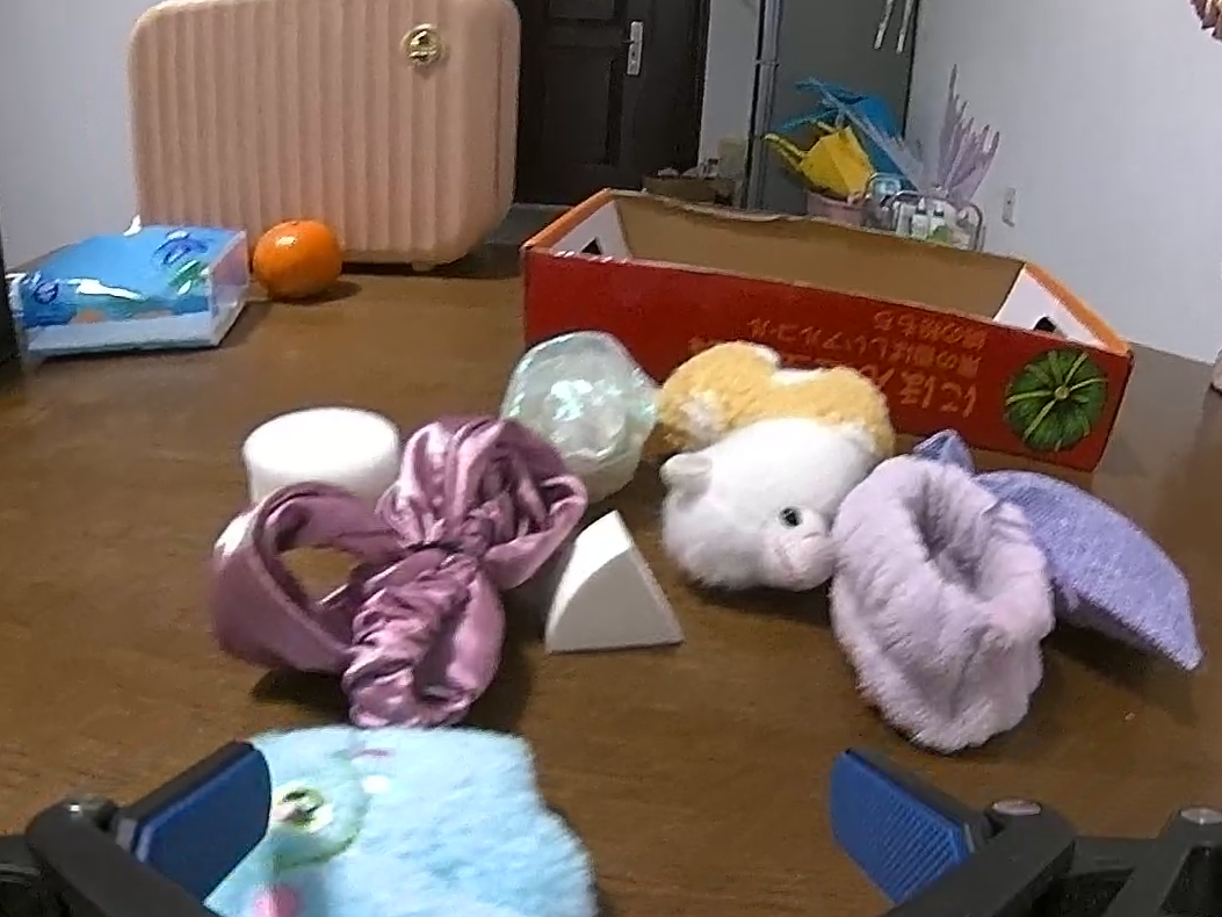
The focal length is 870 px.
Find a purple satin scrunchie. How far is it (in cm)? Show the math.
Position in the image: (483, 504)
Edges: (284, 488), (503, 611)
Size in the image = √((503 - 284)² + (611 - 488)²) = 251 px
Real size ≈ 7.0 cm
Depth = focal length · real size / size in the image = 870 · 7.0 / 251 = 24.3 cm
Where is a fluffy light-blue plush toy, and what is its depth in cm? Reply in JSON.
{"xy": [412, 856], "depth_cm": 16.0}
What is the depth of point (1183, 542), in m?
0.354
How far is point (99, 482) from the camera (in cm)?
35.5
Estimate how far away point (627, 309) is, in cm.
43.2
